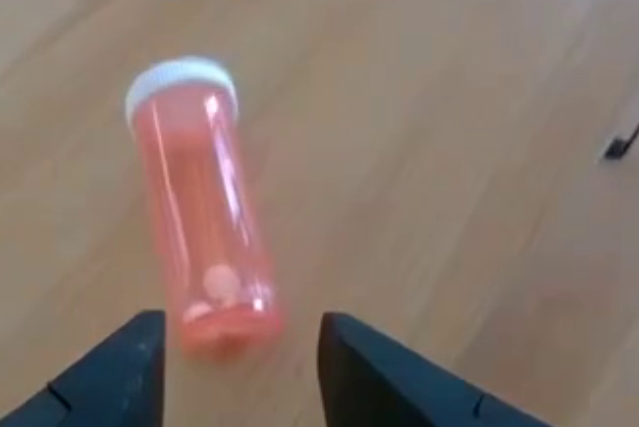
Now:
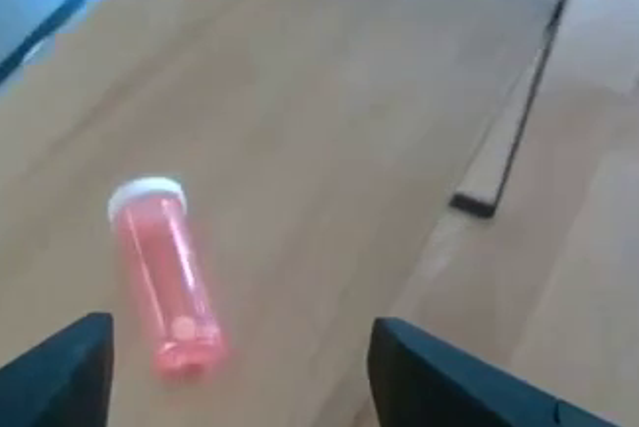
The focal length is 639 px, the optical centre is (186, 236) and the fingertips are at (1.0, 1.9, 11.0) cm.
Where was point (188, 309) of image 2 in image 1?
[229, 255]
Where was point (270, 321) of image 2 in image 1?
[343, 279]
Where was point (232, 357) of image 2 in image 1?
[287, 329]
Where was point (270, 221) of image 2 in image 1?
[350, 136]
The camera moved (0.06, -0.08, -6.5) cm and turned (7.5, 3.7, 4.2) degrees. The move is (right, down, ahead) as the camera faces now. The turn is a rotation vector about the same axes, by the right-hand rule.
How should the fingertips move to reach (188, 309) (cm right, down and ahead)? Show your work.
Same point in image 1: (229, 255)
Lens distortion: small
Corrected for the turn = (229, 255) rotated by (-7.5, -3.7, -4.2) degrees = (192, 338)
Disparity in y = 338 - 309 = 29 px
Pixels from centre = 338 - 236 = 102 px
Depth = (focal length · move down - pixels from centre · move ahead) / disparity = (639 · (-0.08) - 102 · (-6.5)) / 29 = (-51.12 - (-663)) / 29 = 611.88 / 29 = 21.1 cm
Right of the camera = (x - centre x) · depth / focal length = (188 - 186) · 21.1 / 639 = 0.1 cm
Down from the camera = (y - centre y) · depth / focal length = (309 - 236) · 21.1 / 639 = 2.4 cm
From the fingertips = (right, down, depth) - fingertips = (0.1, 2.4, 21.1) - (1.0, 1.9, 11.0) = (-0.9, 0.5, 10.1) cm
Would closing now pinch that exact spot? no
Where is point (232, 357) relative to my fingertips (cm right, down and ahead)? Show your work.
Same point in image 1: (287, 329)
Lens distortion: small
Corrected for the turn = (287, 329) rotated by (-7.5, -3.7, -4.2) degrees = (257, 409)
Disparity in y = 409 - 357 = 52 px
Pixels from centre = 409 - 236 = 173 px
Depth = (focal length · move down - pixels from centre · move ahead) / disparity = (639 · (-0.08) - 173 · (-6.5)) / 52 = (-51.12 - (-1124.5)) / 52 = 1073.38 / 52 = 20.6 cm
Right of the camera = (x - centre x) · depth / focal length = (232 - 186) · 20.6 / 639 = 1.5 cm
Down from the camera = (y - centre y) · depth / focal length = (357 - 236) · 20.6 / 639 = 3.9 cm
From the fingertips = (right, down, depth) - fingertips = (1.5, 3.9, 20.6) - (1.0, 1.9, 11.0) = (0.5, 2.0, 9.6) cm
Would closing now pinch that exact spot? no
